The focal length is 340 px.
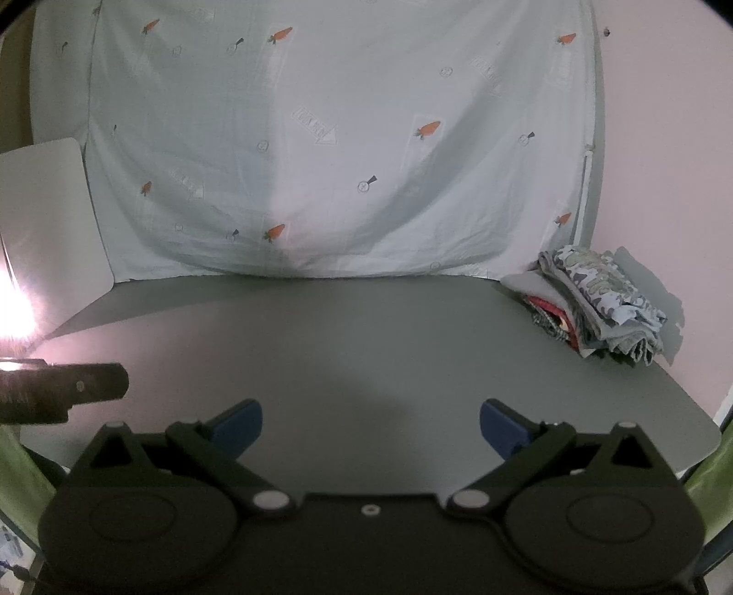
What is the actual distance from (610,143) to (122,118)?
154.1cm

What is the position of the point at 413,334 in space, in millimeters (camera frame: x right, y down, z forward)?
(88, 36, 709)

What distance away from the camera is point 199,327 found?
2.333 ft

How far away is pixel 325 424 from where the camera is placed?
47.6 centimetres

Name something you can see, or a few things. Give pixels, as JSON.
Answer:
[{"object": "pink wall", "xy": [664, 160]}]

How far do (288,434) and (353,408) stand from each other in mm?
108

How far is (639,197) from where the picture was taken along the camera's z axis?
26.14 inches

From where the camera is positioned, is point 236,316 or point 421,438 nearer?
point 421,438

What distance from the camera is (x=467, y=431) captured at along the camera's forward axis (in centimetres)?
46.6

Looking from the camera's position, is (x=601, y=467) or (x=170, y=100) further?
(x=170, y=100)

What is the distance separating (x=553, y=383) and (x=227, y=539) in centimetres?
63.5

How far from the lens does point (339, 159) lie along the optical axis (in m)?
0.808

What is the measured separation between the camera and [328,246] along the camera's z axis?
35.70 inches

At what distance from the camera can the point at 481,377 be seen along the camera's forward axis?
58.0 cm

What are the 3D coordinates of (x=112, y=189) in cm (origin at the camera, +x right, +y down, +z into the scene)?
(-89.3, -44.0, 86.0)

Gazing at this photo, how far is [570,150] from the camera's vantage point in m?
0.810

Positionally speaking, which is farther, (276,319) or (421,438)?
(276,319)

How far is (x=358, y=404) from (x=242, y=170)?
71.4cm
